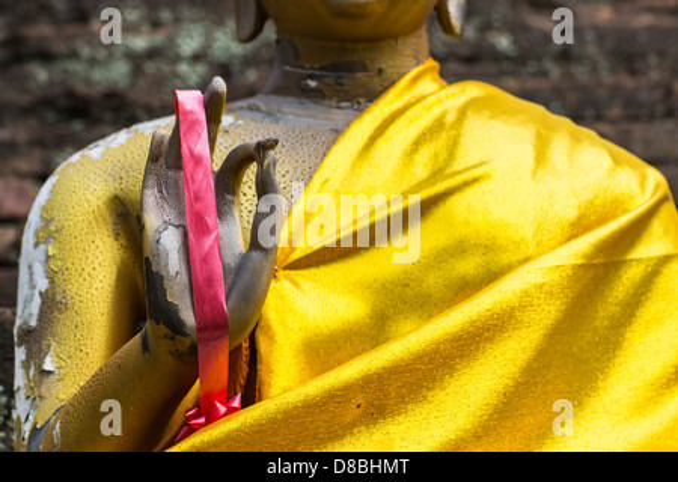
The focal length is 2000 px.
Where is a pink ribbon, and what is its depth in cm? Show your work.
Position in the image: (205, 265)
Endpoints: (190, 91), (214, 419)
Span in pixels = sqrt((214 - 190)**2 + (419 - 91)**2) = 329 px
True span ~ 26.0 cm
Distance from the camera = focal length * true span / span in pixels = 2000 * 26.0 / 329 = 158.1 cm
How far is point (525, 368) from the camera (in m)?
1.688
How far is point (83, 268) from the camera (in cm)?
176.4
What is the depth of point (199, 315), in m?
1.564
